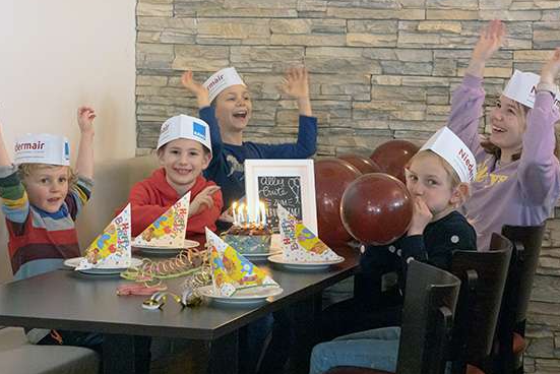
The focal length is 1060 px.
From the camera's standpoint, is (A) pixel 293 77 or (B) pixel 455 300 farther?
(A) pixel 293 77

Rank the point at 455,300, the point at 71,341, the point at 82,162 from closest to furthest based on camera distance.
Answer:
the point at 455,300 < the point at 71,341 < the point at 82,162

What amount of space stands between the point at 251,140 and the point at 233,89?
0.43 metres

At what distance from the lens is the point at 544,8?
4.63 metres

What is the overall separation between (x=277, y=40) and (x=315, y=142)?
550 mm

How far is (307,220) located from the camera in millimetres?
3741

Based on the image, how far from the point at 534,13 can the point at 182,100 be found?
5.47 feet

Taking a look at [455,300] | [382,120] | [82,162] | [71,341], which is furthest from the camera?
[382,120]

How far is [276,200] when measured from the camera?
3773 millimetres

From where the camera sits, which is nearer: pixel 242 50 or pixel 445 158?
pixel 445 158

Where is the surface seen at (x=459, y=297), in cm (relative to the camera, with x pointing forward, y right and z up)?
(286, 49, -30)

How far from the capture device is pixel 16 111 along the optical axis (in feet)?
13.5

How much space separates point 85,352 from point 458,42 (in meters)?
2.30

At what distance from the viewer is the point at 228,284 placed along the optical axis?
2.68 meters

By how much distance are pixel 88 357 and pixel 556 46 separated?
250 centimetres

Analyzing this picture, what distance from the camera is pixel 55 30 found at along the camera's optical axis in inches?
172

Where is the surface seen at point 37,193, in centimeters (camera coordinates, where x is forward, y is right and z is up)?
(368, -84, -2)

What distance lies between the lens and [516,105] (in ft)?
14.0

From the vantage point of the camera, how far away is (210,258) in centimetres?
273

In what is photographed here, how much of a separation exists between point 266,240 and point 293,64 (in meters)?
1.63

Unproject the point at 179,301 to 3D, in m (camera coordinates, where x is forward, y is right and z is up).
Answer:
(2.70, -0.26, -0.29)

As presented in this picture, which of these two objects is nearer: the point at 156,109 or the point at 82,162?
the point at 82,162

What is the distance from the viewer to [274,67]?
494cm
